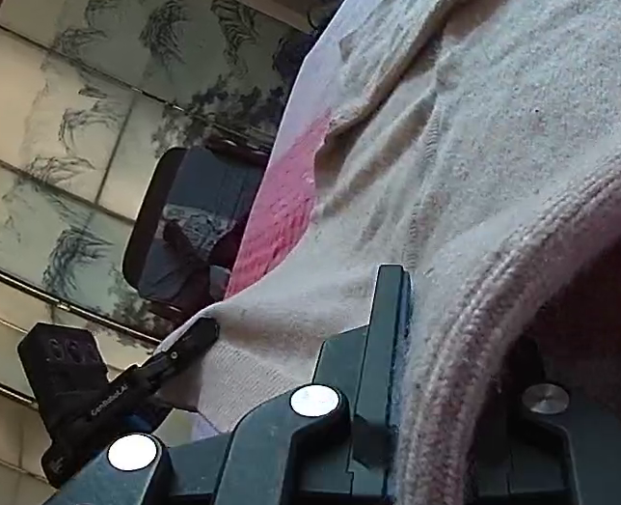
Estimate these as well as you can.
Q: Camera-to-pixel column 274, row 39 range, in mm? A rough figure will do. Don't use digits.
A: two thousand two hundred sixty-eight millimetres
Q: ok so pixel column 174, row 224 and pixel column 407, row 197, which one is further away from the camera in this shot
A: pixel column 174, row 224
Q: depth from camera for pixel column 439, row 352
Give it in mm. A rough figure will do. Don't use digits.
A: eighty-eight millimetres
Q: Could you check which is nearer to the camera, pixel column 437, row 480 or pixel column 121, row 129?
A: pixel column 437, row 480
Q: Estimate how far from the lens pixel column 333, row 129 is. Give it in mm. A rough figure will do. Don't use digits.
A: four hundred ninety-seven millimetres
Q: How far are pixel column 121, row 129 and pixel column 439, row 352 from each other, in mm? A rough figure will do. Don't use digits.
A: two thousand two hundred eighty-eight millimetres
